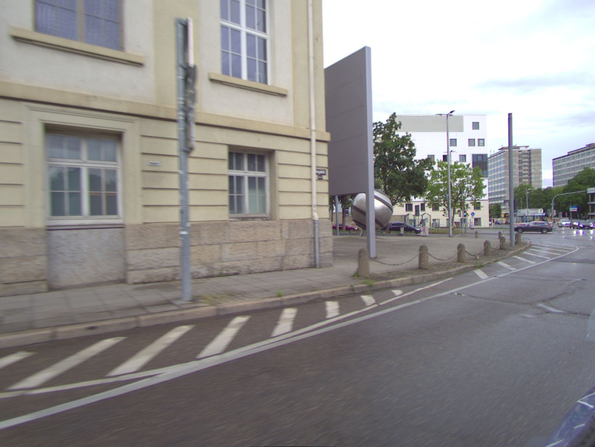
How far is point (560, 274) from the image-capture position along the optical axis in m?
11.0

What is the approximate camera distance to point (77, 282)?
785 cm

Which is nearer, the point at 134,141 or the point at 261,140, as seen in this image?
the point at 134,141

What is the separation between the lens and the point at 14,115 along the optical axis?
7.03 metres

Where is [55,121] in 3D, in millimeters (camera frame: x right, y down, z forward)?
(-4934, -1983, 7439)

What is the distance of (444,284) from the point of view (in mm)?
9210

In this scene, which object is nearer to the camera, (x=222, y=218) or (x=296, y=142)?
(x=222, y=218)

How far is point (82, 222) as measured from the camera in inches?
317

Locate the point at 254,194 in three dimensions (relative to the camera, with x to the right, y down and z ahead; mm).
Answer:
(-1269, -825, 10837)

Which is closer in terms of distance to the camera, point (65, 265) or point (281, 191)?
point (65, 265)

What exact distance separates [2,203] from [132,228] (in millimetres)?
2336

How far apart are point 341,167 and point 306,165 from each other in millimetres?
4811

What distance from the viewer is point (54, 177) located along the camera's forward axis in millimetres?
7827

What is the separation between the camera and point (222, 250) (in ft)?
31.3

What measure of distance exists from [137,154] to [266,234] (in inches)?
152

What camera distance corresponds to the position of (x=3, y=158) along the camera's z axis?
6.93 metres

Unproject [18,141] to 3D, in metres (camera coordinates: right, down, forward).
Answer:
(-5.39, -1.52, 7.05)

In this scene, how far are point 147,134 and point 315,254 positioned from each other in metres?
5.69

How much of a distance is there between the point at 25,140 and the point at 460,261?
13509 mm

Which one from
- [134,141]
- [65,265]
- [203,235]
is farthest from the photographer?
[203,235]

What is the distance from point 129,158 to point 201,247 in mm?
2577

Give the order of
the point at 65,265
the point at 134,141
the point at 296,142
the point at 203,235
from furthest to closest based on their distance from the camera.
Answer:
the point at 296,142 → the point at 203,235 → the point at 134,141 → the point at 65,265

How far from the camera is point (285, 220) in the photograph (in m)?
10.7
